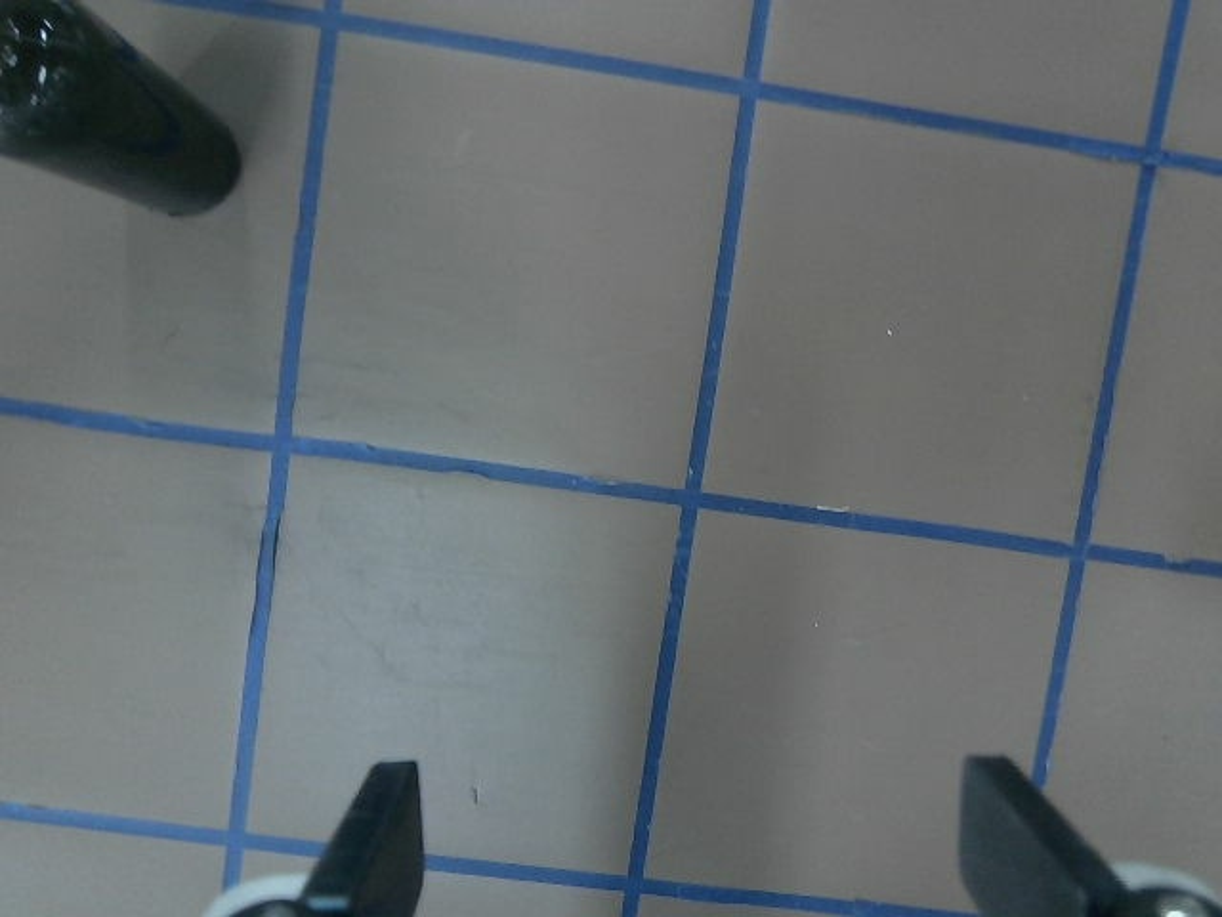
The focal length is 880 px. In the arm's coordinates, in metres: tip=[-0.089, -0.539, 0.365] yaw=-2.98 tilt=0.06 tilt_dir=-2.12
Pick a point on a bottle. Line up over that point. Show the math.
Bottle: pixel (90, 113)
Where the gripper would land: (612, 523)
Gap right in the picture ≈ -0.217 m
Gap up in the picture ≈ 0.191 m
Picture right, in the arm's axes = (cos(yaw), sin(yaw)) = (cos(-2.98), sin(-2.98)) = (-0.987, -0.161)
Picture up, in the arm's axes = (-sin(yaw), cos(yaw)) = (0.161, -0.987)
Move = gap right × picture right + gap up × picture up = -0.217 × (-0.987, -0.161) + 0.191 × (0.161, -0.987) = (0.245, -0.154) m
New position = tip + move = (-0.089, -0.539) + (0.245, -0.154) = (0.156, -0.693) m
Distance to move = √(0.245² + (-0.154)²) = 0.289 m
Lined up before moving (within 0.02 m)? 0.289 ≥ 0.02, so no
